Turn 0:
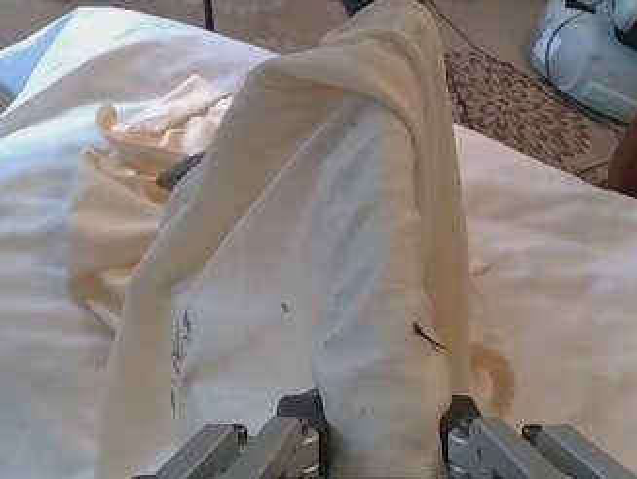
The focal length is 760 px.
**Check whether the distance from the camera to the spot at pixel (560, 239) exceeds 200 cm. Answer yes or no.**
No

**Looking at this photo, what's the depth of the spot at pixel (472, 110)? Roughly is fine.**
228 cm

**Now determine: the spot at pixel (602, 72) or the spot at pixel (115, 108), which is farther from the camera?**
The spot at pixel (602, 72)

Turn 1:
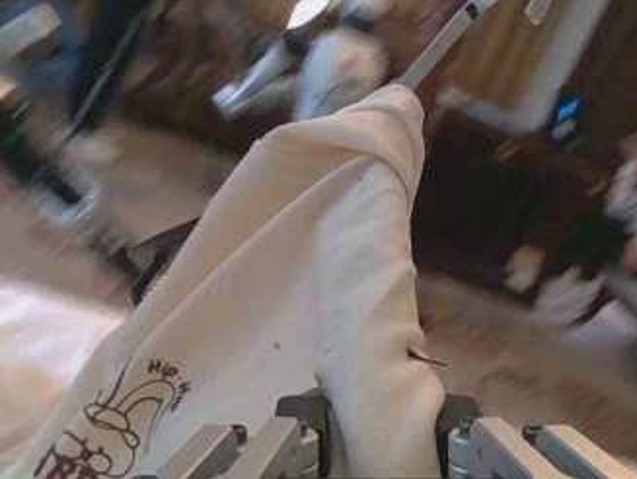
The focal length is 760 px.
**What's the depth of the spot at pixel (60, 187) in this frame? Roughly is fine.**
61 cm

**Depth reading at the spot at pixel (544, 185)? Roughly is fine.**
366 cm

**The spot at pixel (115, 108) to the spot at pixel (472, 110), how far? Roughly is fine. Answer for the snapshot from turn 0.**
170 cm

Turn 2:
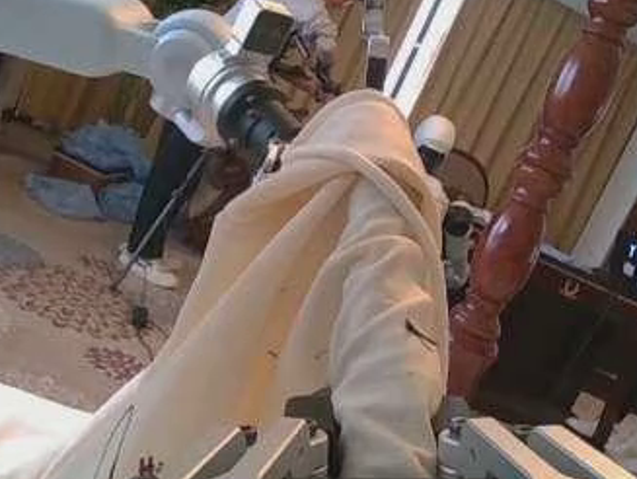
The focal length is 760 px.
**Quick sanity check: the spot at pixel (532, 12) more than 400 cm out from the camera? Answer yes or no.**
Yes

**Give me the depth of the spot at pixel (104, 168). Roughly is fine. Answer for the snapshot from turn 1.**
323 cm

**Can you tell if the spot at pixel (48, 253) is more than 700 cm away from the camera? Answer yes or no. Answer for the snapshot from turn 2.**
No

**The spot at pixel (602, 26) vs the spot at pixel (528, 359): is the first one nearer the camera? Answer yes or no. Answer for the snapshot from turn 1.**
No

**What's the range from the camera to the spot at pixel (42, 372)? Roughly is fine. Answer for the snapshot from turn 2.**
221 cm

